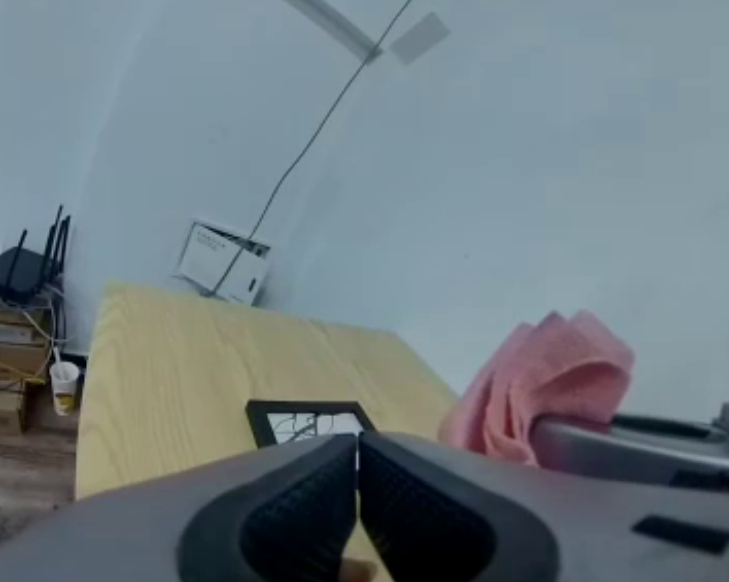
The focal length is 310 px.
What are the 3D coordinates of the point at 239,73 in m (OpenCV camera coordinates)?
(-0.359, -0.635, 0.743)

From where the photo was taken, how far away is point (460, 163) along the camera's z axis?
712mm

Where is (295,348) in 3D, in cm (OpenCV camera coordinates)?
(-10.6, 9.0, 47.0)

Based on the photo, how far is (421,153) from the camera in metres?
0.809

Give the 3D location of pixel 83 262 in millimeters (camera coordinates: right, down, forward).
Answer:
(-878, -81, 762)

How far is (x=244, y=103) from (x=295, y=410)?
882 millimetres

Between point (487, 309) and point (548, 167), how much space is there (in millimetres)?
321

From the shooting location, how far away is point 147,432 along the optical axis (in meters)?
0.219

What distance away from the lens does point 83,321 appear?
0.836 meters

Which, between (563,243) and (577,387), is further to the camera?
(563,243)

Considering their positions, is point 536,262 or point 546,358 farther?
point 536,262

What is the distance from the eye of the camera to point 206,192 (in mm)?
878

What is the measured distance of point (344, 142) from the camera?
3.296ft

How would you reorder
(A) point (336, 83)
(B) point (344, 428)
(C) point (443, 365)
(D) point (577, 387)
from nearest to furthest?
(D) point (577, 387) < (B) point (344, 428) < (C) point (443, 365) < (A) point (336, 83)

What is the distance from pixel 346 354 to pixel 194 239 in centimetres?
71.3

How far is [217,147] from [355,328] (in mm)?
687

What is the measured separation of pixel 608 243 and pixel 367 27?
931 millimetres

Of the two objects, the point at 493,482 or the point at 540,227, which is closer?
the point at 493,482

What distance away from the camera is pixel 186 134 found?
2.490 ft

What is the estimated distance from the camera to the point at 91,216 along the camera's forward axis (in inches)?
28.34

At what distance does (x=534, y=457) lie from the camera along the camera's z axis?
0.382ft

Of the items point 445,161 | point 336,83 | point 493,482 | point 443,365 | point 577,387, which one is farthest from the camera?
point 336,83

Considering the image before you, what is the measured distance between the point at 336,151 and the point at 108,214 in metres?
0.767
